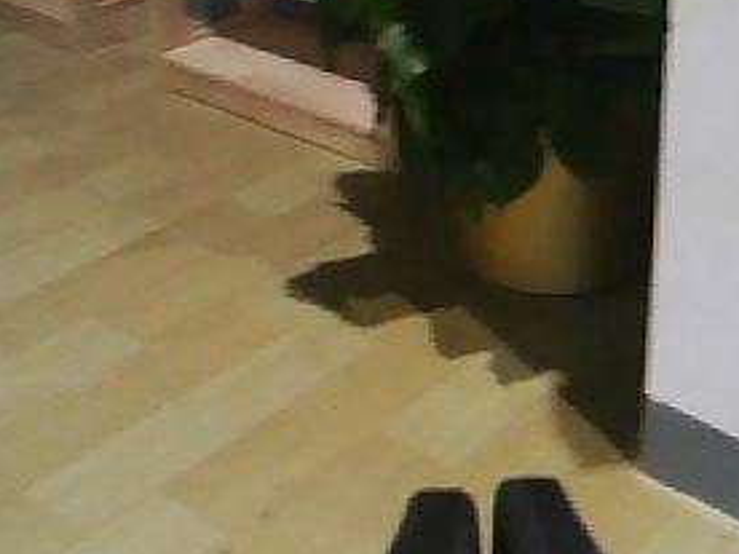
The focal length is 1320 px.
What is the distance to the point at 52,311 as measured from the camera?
1.981 m

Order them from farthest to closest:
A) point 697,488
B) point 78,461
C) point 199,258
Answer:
point 199,258 → point 78,461 → point 697,488

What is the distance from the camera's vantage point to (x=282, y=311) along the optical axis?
1.954m

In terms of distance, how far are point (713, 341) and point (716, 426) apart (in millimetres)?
123

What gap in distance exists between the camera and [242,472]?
164.2 centimetres

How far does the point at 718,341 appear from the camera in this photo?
1390 millimetres

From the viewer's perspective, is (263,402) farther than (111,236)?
No

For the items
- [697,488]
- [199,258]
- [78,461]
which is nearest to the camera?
[697,488]

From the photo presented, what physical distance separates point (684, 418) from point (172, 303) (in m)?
0.818

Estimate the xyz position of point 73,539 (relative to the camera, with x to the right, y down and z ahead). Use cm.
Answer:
(-33.3, 29.8, 155.4)

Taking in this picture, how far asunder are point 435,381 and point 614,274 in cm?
32.5

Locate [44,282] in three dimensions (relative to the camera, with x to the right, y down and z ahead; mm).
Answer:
(-487, 8, 2051)

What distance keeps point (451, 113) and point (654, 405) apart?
438mm

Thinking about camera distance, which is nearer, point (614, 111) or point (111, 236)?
point (614, 111)

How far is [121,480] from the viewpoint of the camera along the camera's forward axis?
163.8 cm

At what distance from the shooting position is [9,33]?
2.980 metres

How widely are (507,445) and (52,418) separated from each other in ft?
1.923

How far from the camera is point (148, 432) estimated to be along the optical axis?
67.79 inches

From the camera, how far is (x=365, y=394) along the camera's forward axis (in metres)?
1.762

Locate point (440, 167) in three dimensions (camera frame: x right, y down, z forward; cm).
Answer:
(8.8, -13.6, 165.1)

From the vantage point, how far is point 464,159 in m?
1.683

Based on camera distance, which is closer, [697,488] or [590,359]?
[697,488]

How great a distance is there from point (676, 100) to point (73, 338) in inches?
38.76
